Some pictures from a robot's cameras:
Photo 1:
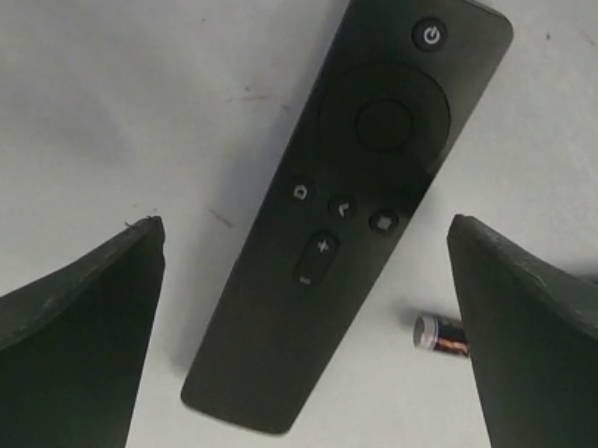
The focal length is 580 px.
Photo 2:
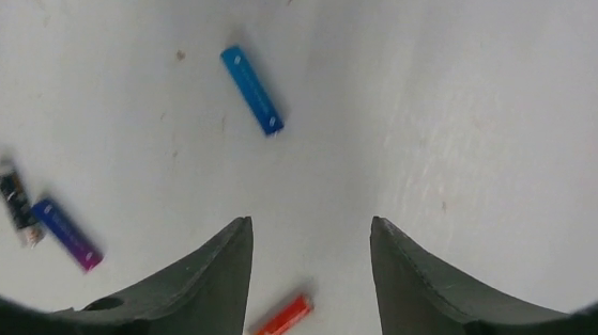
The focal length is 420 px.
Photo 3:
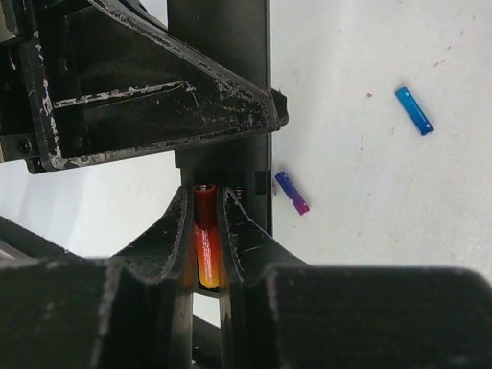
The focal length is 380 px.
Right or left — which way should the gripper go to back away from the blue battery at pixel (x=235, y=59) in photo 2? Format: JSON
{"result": "right"}
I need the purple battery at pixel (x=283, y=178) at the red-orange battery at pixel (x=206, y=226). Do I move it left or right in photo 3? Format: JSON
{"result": "left"}
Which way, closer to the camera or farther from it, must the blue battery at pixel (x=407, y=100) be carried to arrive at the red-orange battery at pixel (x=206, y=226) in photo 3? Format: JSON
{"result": "closer"}
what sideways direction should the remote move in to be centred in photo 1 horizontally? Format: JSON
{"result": "left"}
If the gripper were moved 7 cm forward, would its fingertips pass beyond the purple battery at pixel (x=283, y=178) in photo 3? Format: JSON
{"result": false}
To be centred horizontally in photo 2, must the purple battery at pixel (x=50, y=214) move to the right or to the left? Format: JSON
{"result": "right"}
